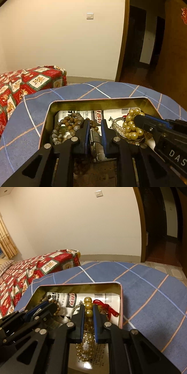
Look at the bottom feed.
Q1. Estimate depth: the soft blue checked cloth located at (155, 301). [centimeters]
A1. It's about 13.6 centimeters away.

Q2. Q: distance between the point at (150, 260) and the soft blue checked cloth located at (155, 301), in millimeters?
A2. I get 1368 millimeters.

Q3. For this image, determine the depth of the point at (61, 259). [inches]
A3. The depth is 16.3 inches.

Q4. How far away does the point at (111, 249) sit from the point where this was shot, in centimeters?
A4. Somewhere near 125.2 centimeters.

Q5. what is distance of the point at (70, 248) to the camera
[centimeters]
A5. 146.6 centimeters, roughly.

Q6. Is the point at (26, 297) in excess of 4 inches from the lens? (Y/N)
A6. Y

